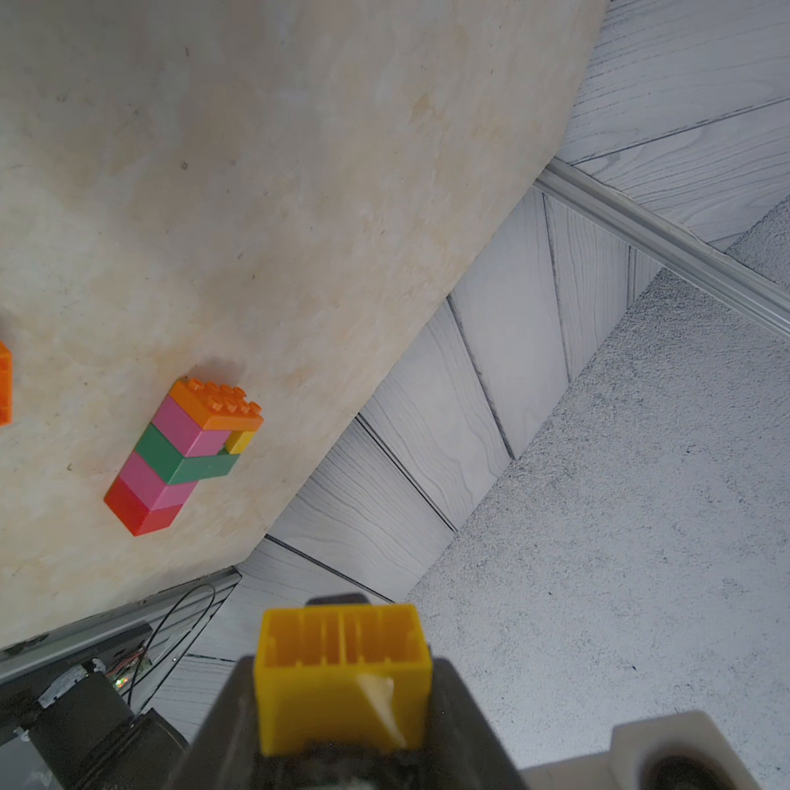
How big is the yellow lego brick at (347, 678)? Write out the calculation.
Physical size ≈ 3.2 cm
Endpoints: (255, 681), (431, 676)
Apparent size = √((431 − 255)² + (681 − 676)²) = 176 px
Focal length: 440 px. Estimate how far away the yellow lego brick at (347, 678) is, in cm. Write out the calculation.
Distance from the camera = focal length × physical size ÷ apparent size = 440 × 3.2 ÷ 176 = 8.0 cm
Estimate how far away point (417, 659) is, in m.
0.09
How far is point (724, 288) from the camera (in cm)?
57.2
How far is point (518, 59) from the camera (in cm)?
35.0
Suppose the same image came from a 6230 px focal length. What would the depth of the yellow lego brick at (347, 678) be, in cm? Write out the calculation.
Distance from the camera = focal length × physical size ÷ apparent size = 6230 × 3.2 ÷ 176 = 113.3 cm
